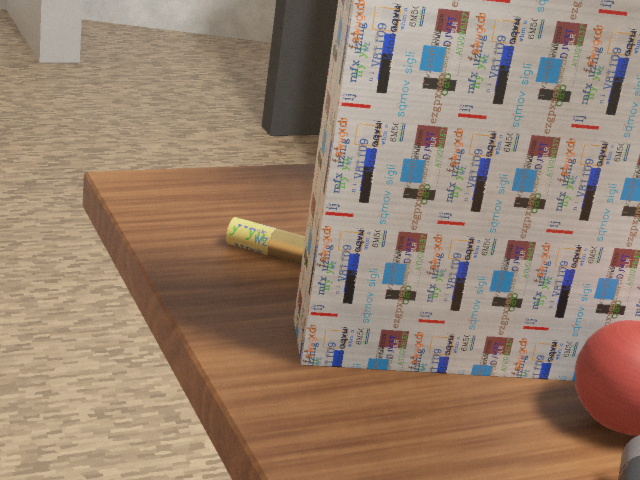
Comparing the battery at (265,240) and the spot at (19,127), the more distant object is the spot at (19,127).
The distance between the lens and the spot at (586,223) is 61.5 cm.
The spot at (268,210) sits 81.9 cm from the camera.
